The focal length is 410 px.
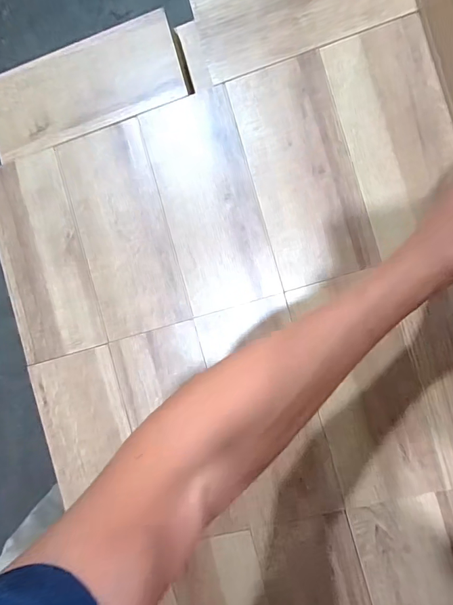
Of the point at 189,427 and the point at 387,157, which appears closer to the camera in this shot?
the point at 189,427

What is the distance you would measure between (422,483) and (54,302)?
56.3 centimetres

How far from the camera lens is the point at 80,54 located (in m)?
0.582

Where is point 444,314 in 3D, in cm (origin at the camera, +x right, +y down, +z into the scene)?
(27.7, 1.5, 51.7)

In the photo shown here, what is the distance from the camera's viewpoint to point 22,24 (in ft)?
3.376

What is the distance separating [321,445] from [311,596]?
0.208m

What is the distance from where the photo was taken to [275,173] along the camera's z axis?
549 mm

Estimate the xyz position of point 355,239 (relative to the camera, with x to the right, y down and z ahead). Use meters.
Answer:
(0.171, -0.083, 0.537)

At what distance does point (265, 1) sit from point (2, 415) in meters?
1.113

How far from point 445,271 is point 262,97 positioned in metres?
0.373

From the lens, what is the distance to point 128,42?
22.58 inches

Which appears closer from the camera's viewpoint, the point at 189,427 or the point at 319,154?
the point at 189,427

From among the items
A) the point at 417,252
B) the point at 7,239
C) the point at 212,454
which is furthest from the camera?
the point at 7,239

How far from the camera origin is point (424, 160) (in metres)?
0.520

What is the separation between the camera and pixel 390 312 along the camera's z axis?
0.300m

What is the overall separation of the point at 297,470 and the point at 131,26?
0.657 meters

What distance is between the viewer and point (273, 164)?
0.549m

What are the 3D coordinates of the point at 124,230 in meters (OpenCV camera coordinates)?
(-0.147, -0.103, 0.584)

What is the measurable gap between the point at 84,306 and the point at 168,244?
0.154 m

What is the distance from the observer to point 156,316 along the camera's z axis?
0.585 m

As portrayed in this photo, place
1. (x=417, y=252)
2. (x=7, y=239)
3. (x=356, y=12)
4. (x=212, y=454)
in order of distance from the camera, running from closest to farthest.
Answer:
(x=212, y=454)
(x=417, y=252)
(x=356, y=12)
(x=7, y=239)

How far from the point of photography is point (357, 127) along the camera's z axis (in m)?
0.534

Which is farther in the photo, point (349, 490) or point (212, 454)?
point (349, 490)
